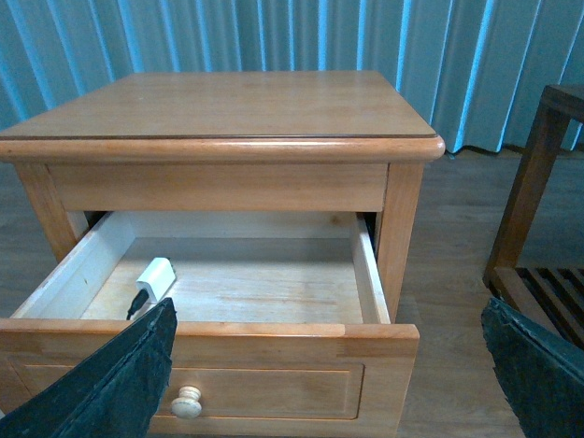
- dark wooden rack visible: yes
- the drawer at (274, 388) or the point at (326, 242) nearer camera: the drawer at (274, 388)
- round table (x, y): not in view
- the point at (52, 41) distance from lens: 55.5 inches
